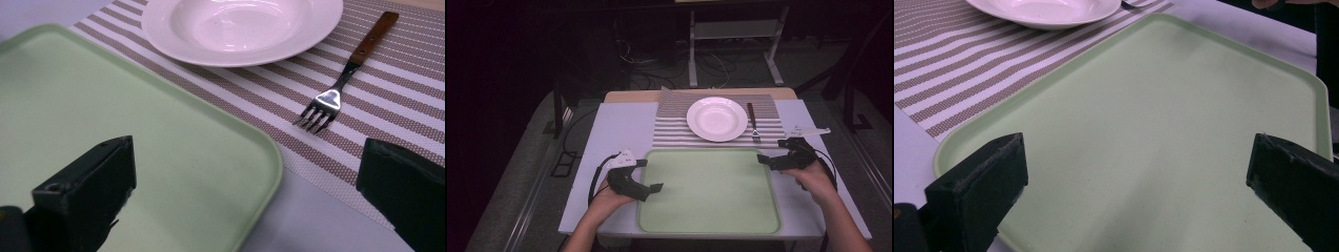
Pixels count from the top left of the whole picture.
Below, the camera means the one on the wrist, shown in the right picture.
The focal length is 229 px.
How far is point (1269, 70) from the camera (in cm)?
32.0
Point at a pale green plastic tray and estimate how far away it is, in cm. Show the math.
Position in the image: (1167, 130)
Edges: (952, 132), (1329, 132)
Size in pixels = 1329 - 952 = 377 px
True size: about 35.1 cm
Distance = focal length * true size / size in pixels = 229 * 35.1 / 377 = 21.3 cm
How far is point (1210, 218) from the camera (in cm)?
16.7
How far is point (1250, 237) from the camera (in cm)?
16.1
